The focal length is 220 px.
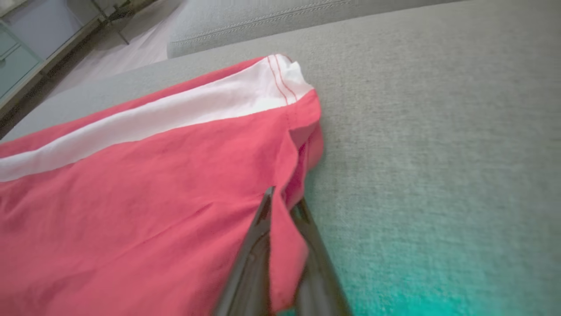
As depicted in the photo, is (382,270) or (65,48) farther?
(65,48)

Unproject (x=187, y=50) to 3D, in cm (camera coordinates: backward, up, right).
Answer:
(-40.9, 24.1, -17.8)

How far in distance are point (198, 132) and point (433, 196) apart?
0.393 feet

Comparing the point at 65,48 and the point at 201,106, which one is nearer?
the point at 201,106

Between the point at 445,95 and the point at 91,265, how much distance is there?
201 millimetres

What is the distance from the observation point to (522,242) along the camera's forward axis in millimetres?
71

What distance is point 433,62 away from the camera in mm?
129

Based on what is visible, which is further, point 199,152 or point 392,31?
point 392,31

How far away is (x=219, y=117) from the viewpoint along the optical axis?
12.9cm

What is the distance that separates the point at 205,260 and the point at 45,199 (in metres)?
0.114

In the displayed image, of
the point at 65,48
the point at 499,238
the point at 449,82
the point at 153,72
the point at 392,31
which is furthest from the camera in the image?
the point at 65,48

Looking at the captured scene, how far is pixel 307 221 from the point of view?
7.9 cm

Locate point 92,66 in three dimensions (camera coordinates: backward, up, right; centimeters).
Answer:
(-162.6, 85.8, -147.6)

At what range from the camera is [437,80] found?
0.120 meters

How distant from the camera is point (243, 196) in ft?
0.335

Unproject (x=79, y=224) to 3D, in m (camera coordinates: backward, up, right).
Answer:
(-0.111, -0.026, -0.107)

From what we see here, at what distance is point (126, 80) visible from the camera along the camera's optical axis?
269 millimetres

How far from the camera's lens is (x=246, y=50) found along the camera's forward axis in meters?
0.218

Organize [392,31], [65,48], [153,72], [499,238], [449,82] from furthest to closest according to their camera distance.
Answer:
[65,48] → [153,72] → [392,31] → [449,82] → [499,238]

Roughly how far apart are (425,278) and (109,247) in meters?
0.139

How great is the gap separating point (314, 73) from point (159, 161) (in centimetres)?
11.8

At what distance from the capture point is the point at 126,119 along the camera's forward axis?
5.21 inches

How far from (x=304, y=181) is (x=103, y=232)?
0.105m
